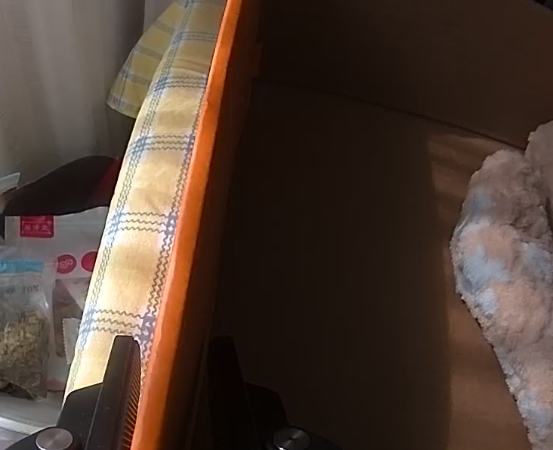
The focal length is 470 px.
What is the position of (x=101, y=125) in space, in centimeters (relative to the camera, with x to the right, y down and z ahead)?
(-17.4, -10.3, 43.5)

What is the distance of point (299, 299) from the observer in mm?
180

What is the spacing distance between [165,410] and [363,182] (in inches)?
6.82

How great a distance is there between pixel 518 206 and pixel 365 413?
116 millimetres

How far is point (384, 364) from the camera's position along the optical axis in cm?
17.3

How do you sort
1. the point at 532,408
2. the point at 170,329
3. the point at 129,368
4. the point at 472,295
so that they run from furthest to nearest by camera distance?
the point at 472,295
the point at 532,408
the point at 129,368
the point at 170,329

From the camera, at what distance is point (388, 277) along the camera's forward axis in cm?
19.5

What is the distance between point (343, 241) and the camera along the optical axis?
0.199 meters

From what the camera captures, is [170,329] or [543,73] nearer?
[170,329]

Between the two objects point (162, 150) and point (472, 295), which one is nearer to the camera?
point (472, 295)

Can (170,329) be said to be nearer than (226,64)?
Yes

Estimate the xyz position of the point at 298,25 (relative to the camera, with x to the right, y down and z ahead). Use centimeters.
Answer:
(1.5, -10.0, 21.8)

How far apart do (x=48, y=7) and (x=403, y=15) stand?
0.255 metres

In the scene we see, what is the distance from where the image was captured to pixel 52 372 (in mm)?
341

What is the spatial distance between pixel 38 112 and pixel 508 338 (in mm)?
394

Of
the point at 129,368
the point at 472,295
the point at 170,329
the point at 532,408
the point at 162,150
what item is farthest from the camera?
the point at 162,150

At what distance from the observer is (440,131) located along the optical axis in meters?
0.257

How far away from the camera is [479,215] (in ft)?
0.640

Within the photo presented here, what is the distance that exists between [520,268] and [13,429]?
1.023 feet

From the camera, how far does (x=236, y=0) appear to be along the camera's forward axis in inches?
4.90

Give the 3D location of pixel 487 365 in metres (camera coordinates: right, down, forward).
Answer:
(0.095, 0.059, 0.181)

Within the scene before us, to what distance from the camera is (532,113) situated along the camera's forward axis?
0.252 meters

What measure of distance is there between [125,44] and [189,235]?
37.6 cm
